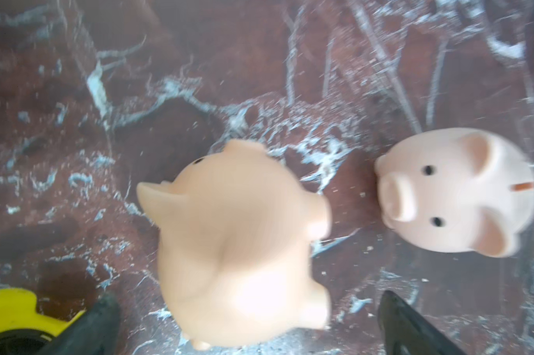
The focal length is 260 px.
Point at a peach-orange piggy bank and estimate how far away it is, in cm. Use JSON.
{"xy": [237, 216], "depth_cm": 13.7}
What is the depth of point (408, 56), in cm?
31.5
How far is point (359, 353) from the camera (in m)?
0.251
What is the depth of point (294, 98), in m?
0.268
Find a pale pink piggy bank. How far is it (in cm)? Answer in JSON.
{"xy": [458, 179], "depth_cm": 19.2}
